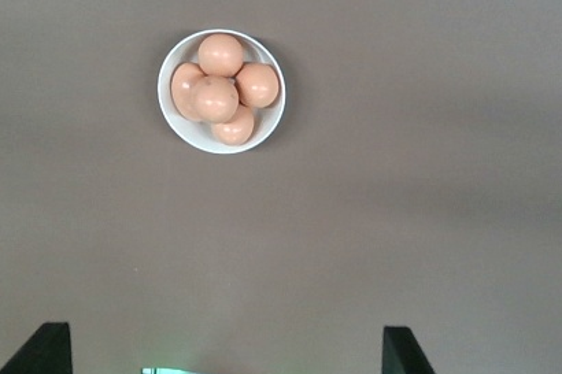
**Question:** What lateral offset do the fingertips have to make up to be aligned with the white bowl located at <198, 134>?
**Answer:** Best guess: 2.1 inches left.

**Question:** For pointing straight at the white bowl located at <198, 134>, is the needed shift up or down in the camera frame?
**Answer:** The answer is up.

**Question:** Compute the distance along the gripper's forward axis from the finger tips to the white bowl located at <198, 134>.
**Answer:** 14.3 inches forward.

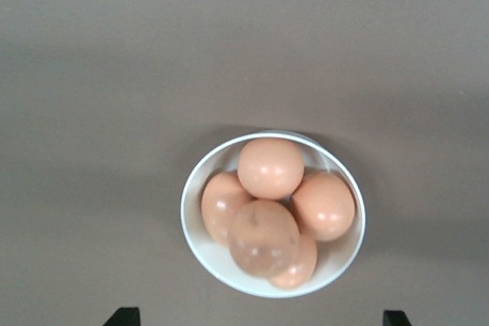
**Question:** What lateral offset do the fingertips have to make up to be aligned with the tan-orange egg located at <324, 207>?
**Answer:** Best guess: 1.2 inches right.

**Question:** For pointing straight at the tan-orange egg located at <324, 207>, is the needed shift up or down in the camera frame?
**Answer:** The answer is up.

**Question:** Compute the distance along the gripper's forward axis from the finger tips to the tan-orange egg located at <324, 207>.
**Answer:** 3.7 inches forward.

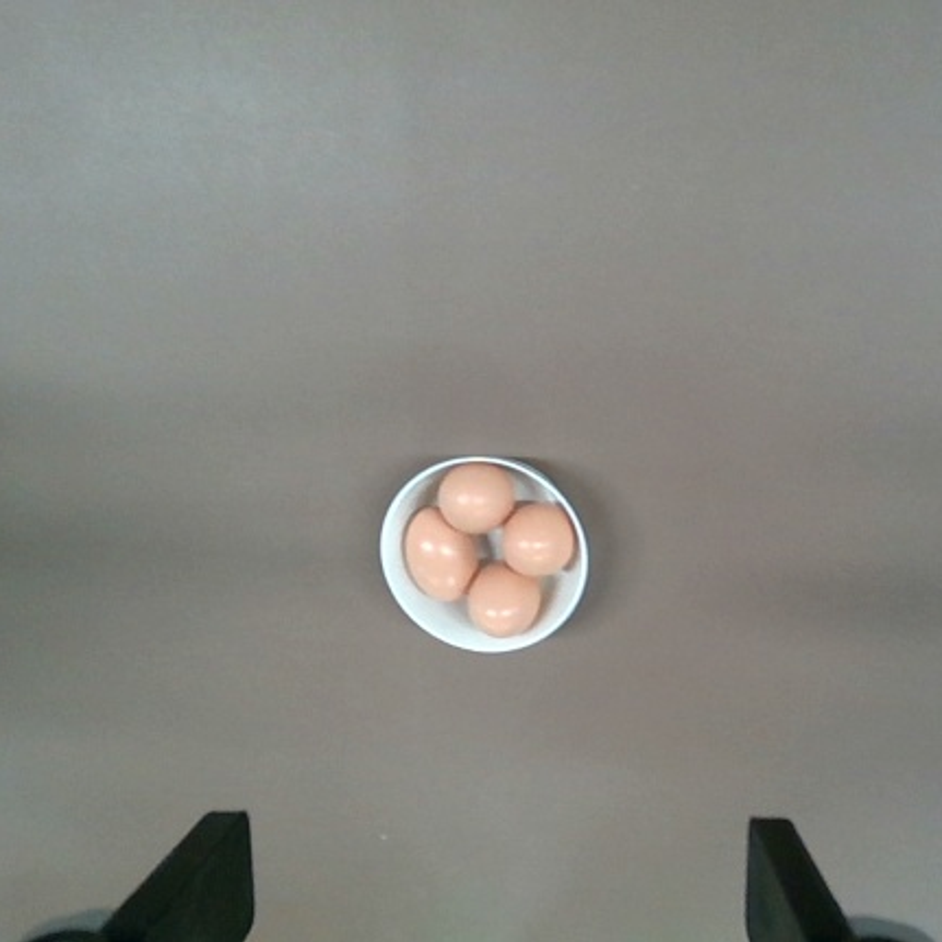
**Question:** What lateral offset do the fingertips have to make up to be aligned with the tan-orange egg located at <505, 599>?
**Answer:** Best guess: 0.7 inches left.

**Question:** Compute the distance along the gripper's forward axis from the finger tips to the white bowl located at <442, 621>.
**Answer:** 13.6 inches forward.

